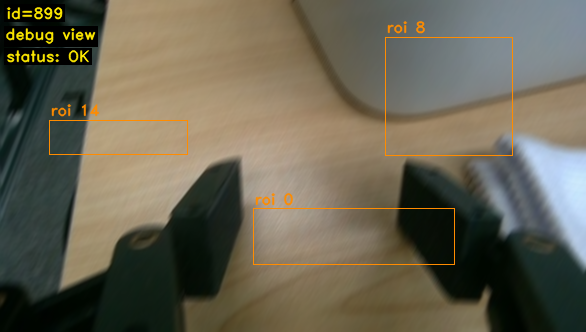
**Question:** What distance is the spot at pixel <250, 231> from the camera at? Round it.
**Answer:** Roughly 15 centimeters.

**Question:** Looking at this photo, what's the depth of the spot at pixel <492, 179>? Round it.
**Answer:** About 16 centimeters.

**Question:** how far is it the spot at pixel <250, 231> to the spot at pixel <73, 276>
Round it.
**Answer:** My estimate is 8 centimeters.

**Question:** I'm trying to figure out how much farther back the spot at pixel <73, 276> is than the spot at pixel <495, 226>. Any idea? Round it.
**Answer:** About 5 centimeters further away.

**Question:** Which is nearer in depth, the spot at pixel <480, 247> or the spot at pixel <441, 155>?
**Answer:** The spot at pixel <480, 247> is the nearer one.

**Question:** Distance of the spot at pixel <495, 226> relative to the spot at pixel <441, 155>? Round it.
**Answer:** Around 12 centimeters.

